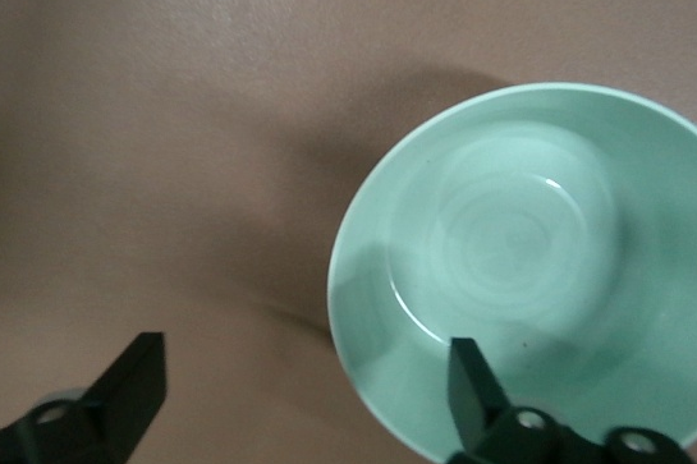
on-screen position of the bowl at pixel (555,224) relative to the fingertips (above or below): above
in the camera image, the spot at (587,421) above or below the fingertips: below
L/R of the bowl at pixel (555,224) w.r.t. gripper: right
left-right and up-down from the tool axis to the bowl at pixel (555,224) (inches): right: 3.4; up: 1.8
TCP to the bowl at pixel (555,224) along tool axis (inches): 0.6
